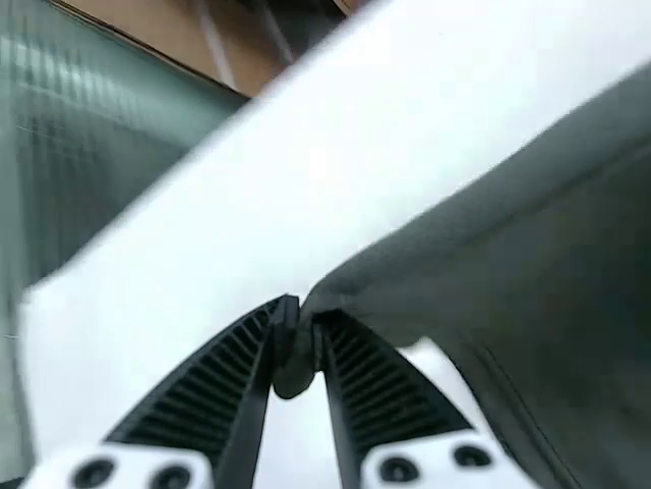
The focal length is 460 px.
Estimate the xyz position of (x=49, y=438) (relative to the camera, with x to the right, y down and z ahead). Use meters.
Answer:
(-0.272, 0.191, 0.453)

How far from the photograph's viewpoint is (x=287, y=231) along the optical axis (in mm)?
323

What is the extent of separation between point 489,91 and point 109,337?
374 millimetres

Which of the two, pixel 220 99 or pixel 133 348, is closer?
pixel 133 348

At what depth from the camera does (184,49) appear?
1535 mm

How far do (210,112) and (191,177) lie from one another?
115.5 cm

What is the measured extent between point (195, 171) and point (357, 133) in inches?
6.18

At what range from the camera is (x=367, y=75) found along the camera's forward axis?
31.0cm

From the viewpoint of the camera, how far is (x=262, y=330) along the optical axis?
0.379 ft

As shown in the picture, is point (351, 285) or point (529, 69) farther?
point (529, 69)

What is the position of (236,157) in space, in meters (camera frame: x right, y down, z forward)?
(-0.071, -0.069, 0.366)

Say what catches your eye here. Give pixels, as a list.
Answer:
- shirt (488,266)

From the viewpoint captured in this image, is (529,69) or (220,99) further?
(220,99)

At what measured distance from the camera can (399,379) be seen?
0.319 feet

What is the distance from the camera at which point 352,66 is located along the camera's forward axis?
1.046 feet

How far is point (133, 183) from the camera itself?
102.6 centimetres

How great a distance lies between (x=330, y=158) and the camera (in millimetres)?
315

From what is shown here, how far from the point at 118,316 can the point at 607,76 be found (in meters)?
0.409
